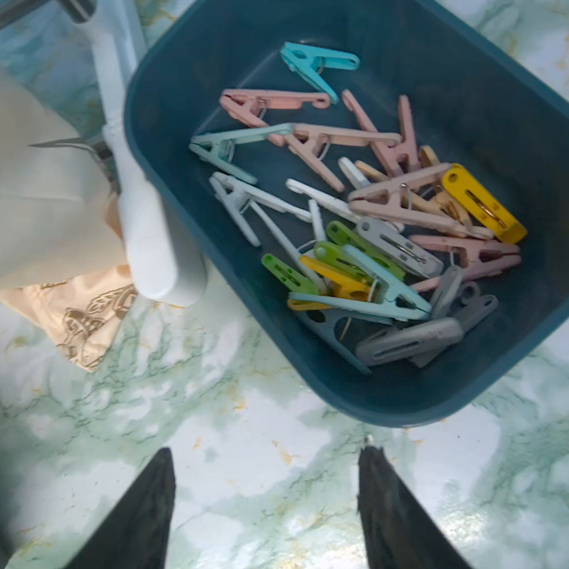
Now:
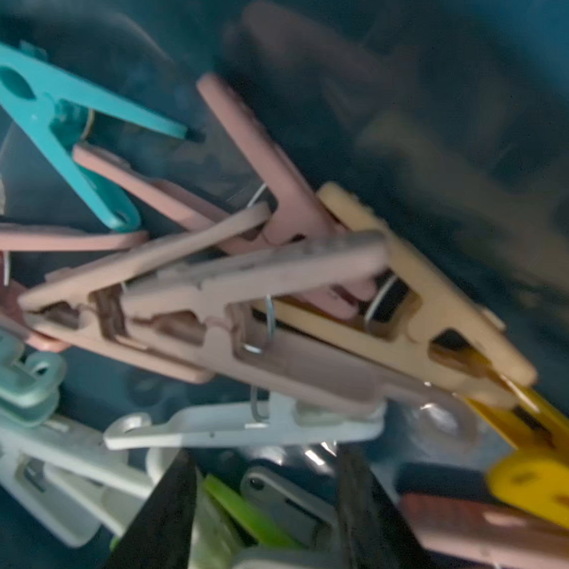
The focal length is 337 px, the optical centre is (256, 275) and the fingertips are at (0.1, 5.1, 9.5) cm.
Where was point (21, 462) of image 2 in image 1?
[243, 196]
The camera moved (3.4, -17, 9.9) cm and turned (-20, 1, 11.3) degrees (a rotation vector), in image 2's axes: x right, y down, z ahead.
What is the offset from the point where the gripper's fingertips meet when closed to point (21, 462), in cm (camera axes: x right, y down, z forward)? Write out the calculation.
In image 1: (243, 196)
Lens distortion: small
Corrected for the turn = (243, 196) rotated by (20, -1, -11.3) degrees = (204, 61)
Parallax in y = 61 - 462 = -401 px
Pixels from centre = 61 - 275 = -214 px
Depth = (focal length * move down - pixels from centre * move ahead) / parallax = (337 * (-17) - (-214) * 9.9) / (-401) = (-5729 - (-2118.6)) / (-401) = -3610.4 / (-401) = 9.0 cm
Right of the camera ≈ -6.3 cm
Down from the camera ≈ 4.7 cm
From the fingertips = (right, down, depth) - fingertips = (-6.3, 4.7, 9.0) - (0.1, 5.1, 9.5) = (-6.4, -0.4, -0.5) cm
Is that point where the fingertips would close? no
